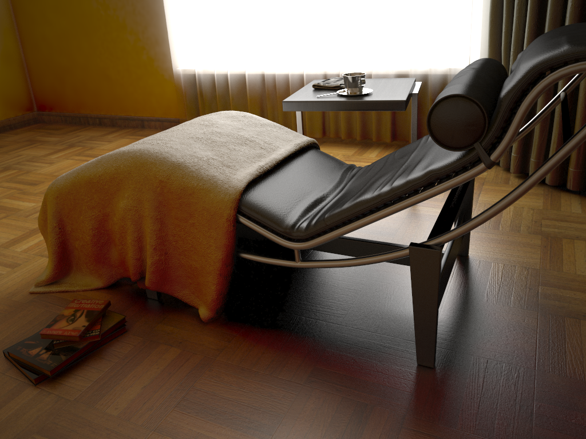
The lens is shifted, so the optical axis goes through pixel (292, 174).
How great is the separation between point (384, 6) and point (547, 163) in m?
2.04

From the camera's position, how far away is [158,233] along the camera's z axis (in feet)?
5.04

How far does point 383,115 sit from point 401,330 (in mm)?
1824

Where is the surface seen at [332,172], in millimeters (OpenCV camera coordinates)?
(135, -4, 1746)

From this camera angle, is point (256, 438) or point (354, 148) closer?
point (256, 438)

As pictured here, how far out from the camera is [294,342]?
1427 mm

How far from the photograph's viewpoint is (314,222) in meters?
1.38

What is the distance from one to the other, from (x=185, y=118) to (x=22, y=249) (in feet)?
5.97

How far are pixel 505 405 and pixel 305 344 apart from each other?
0.52 meters

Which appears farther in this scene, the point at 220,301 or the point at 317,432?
the point at 220,301

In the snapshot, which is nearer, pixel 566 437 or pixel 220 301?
pixel 566 437

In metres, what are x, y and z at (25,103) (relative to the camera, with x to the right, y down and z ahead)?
(-2.36, -0.62, 4.46)

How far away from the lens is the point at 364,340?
1411mm

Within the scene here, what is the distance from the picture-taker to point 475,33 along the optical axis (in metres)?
2.68

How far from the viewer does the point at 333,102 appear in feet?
6.60

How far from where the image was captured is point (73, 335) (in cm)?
140

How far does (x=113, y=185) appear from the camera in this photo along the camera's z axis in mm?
1586

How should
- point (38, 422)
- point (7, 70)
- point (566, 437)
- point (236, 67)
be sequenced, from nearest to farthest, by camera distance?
point (566, 437)
point (38, 422)
point (236, 67)
point (7, 70)

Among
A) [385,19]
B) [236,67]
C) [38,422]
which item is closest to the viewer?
[38,422]

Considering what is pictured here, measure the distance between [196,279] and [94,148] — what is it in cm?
236

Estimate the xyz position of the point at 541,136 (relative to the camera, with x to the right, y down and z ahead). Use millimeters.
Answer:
(1143, -174, 2324)

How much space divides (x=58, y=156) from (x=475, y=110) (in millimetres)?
3081

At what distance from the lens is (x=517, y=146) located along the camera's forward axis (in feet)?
8.03
